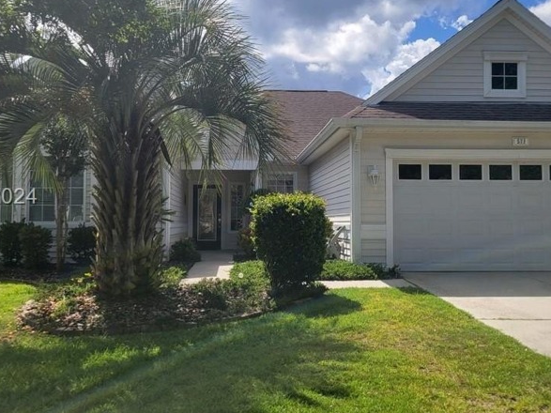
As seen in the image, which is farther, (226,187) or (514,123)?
(226,187)

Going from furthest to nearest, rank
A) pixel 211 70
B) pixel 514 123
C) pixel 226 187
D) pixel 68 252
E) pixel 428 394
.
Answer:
pixel 226 187, pixel 68 252, pixel 514 123, pixel 211 70, pixel 428 394

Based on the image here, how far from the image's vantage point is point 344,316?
20.5 feet

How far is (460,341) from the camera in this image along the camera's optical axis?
17.0ft

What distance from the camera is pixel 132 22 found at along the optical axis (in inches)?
227

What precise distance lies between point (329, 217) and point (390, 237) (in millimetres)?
3056

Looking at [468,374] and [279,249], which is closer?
[468,374]

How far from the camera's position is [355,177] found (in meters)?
10.2

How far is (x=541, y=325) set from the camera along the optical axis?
6.04 meters

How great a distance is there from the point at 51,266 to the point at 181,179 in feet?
18.4

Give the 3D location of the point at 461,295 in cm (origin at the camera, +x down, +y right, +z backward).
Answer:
(145, 304, -788)

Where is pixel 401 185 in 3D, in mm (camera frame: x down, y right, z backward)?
(-458, 2723, -10414)

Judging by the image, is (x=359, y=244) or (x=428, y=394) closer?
(x=428, y=394)

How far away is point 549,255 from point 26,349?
32.6ft

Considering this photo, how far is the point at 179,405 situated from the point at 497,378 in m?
2.66

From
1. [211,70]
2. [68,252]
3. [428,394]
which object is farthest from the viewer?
[68,252]

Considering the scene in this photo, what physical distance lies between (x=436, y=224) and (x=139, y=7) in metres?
7.43

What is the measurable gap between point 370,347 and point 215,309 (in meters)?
2.77

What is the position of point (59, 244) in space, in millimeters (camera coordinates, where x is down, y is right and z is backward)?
(870, -4958, -11383)

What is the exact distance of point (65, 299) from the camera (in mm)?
7485

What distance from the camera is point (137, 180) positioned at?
7.29 meters

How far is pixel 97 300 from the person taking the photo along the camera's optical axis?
7246 millimetres

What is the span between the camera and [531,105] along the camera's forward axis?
11026 mm
